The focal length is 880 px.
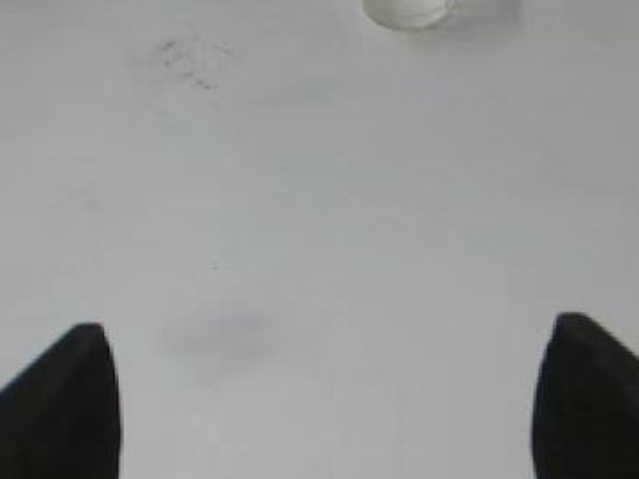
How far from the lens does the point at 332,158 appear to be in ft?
1.433

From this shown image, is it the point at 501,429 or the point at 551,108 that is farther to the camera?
the point at 551,108

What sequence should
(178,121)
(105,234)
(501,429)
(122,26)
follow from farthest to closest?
(122,26) → (178,121) → (105,234) → (501,429)

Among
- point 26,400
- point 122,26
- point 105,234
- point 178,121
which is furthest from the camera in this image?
point 122,26

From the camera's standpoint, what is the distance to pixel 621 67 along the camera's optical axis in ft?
1.492

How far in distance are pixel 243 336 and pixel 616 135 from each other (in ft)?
0.676

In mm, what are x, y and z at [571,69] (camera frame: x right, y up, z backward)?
(132, 89, -457)

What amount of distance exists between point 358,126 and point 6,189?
7.06 inches

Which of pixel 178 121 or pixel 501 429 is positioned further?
pixel 178 121

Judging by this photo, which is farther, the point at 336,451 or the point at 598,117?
the point at 598,117

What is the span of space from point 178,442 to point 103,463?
253 millimetres

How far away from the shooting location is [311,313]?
1.266ft

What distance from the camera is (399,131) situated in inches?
17.43

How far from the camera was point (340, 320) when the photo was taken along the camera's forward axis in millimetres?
383

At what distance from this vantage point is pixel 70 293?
15.92 inches

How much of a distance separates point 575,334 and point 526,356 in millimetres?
260

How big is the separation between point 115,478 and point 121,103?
377mm

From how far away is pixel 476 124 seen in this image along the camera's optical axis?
0.441 m

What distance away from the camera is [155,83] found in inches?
18.92

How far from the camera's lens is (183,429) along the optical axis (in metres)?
0.361

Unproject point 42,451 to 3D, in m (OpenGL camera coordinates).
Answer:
(-0.028, -0.022, -0.092)

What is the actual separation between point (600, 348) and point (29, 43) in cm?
46.7

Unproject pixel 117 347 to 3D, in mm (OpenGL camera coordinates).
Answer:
(-87, -47, -386)
